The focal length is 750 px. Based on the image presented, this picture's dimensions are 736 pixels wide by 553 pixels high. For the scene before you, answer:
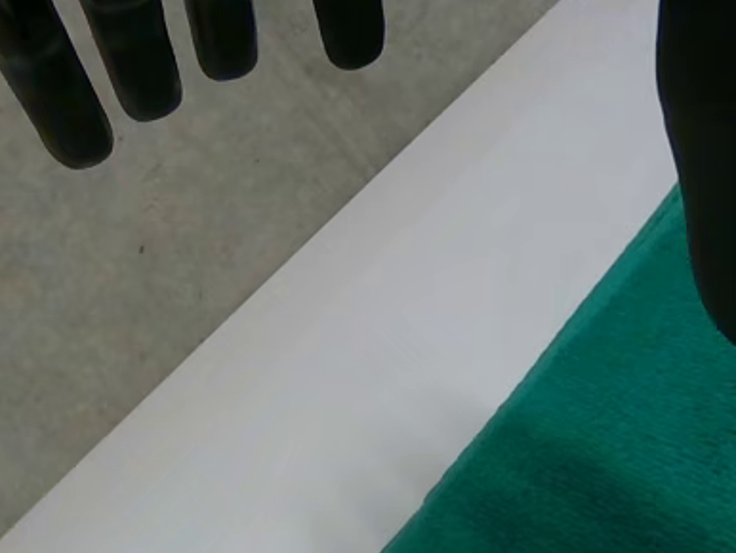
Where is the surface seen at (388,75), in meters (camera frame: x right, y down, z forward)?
(0.019, -0.193, 0.723)

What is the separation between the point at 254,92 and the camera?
67.7cm

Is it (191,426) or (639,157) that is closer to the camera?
(639,157)

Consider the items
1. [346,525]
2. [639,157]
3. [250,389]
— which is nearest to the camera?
[346,525]

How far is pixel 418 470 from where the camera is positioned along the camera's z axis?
1.068 feet

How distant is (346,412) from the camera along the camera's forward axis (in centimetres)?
40.5

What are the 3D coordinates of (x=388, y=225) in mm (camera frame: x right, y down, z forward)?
(16, -40, 592)

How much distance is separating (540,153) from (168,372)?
1.276ft

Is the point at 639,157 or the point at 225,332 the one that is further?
the point at 225,332

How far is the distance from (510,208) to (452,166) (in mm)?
140

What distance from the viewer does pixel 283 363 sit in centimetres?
51.9

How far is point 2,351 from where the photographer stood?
0.628 metres

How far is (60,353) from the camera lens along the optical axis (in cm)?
64.6

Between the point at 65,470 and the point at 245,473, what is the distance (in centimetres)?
31.3

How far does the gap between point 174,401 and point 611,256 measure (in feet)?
1.286

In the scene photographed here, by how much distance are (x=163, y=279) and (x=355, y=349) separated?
28.0cm

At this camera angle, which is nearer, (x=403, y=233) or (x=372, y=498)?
(x=372, y=498)

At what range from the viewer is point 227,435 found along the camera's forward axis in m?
0.486

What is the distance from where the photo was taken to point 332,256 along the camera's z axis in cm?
62.7

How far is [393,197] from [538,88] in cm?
14.5

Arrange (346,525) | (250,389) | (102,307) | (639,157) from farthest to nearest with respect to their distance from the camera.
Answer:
(102,307), (250,389), (639,157), (346,525)

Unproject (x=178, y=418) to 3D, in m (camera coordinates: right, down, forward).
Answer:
(-0.147, 0.110, 0.574)

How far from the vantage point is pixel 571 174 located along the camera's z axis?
44.1cm
